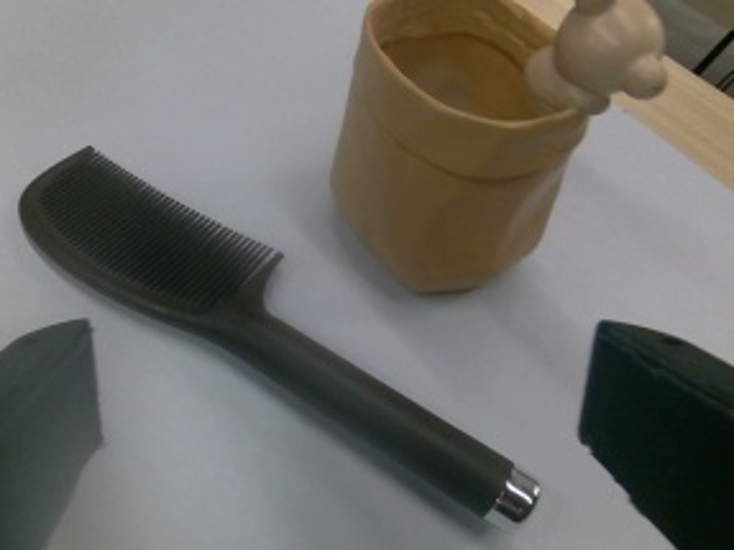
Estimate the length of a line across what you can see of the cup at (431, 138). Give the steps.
Real span ≈ 7.2 cm
Edges: (344, 121), (564, 166)
Span in pixels = √((564 - 344)² + (166 - 121)²) = 225 px
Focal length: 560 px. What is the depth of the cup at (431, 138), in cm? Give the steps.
Depth = focal length × real span / span in pixels = 560 × 7.2 / 225 = 17.9 cm
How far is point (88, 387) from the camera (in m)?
0.090
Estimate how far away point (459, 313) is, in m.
0.210
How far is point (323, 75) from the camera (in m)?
0.279
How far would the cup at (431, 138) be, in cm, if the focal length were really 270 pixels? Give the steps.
Depth = focal length × real span / span in pixels = 270 × 7.2 / 225 = 8.6 cm
